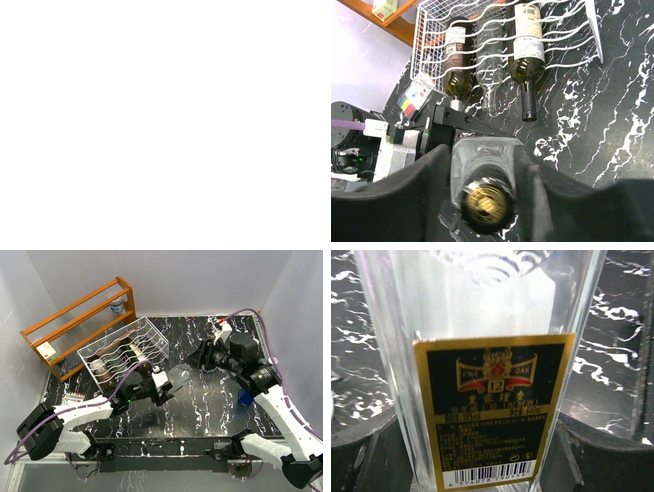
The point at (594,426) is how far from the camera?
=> 27.1 cm
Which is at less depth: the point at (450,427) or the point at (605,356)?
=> The point at (450,427)
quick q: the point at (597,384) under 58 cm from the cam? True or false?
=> True
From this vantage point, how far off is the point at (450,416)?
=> 8.4 cm
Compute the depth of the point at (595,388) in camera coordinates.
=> 29.1 cm
